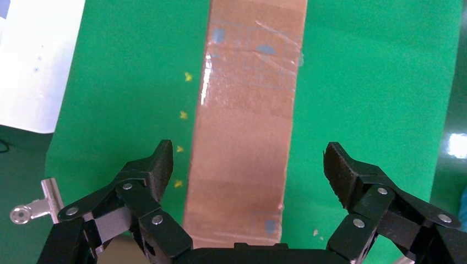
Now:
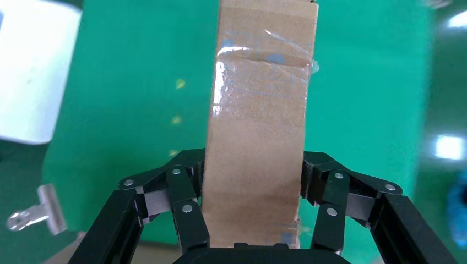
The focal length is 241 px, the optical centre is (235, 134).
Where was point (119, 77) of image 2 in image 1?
[126, 67]
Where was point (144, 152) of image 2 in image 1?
[150, 145]
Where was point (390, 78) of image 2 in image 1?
[409, 74]
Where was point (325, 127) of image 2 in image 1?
[338, 125]
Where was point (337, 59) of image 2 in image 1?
[354, 52]
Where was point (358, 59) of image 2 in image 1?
[376, 53]
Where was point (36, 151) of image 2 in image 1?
[42, 142]
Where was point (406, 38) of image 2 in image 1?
[429, 31]
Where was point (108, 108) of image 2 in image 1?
[114, 99]
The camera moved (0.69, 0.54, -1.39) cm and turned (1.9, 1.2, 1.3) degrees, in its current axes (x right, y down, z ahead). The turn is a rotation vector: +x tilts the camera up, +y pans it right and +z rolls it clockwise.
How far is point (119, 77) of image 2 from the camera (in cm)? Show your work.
Same point in image 1: (126, 67)
Lens distortion: small
With the camera's turn undone = (126, 67) rotated by (-1.9, -1.2, -1.3) degrees = (119, 77)
Parallax in x = 119 - 119 = 0 px, too small to triangulate
Depth by eye ~ 40.5 cm
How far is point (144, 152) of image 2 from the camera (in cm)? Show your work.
Same point in image 1: (150, 145)
Lens distortion: small
With the camera's turn undone = (150, 145) rotated by (-1.9, -1.2, -1.3) degrees = (144, 155)
Parallax in y = 155 - 152 = 3 px, too small to triangulate
Depth by eye ~ 40.3 cm
